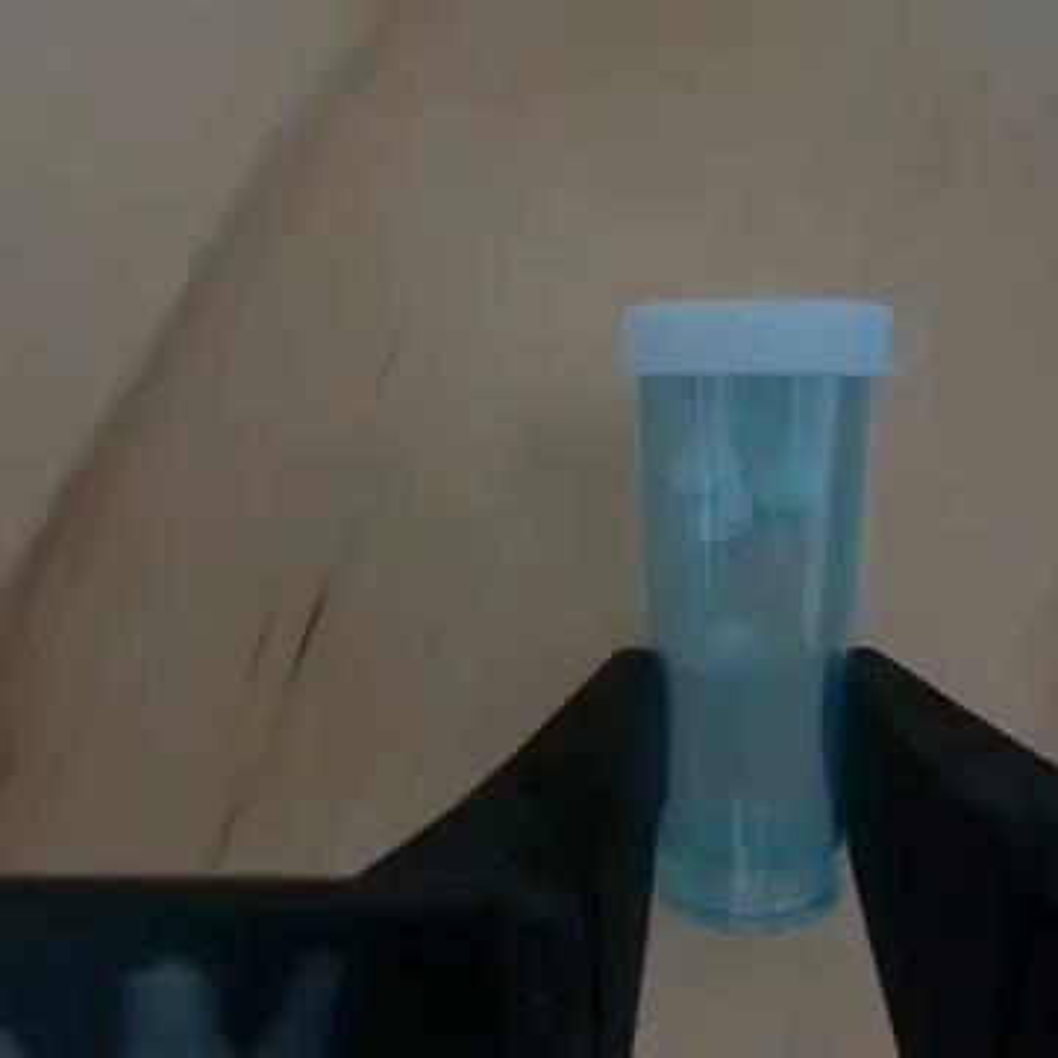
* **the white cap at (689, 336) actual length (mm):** 25
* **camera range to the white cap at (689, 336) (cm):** 9
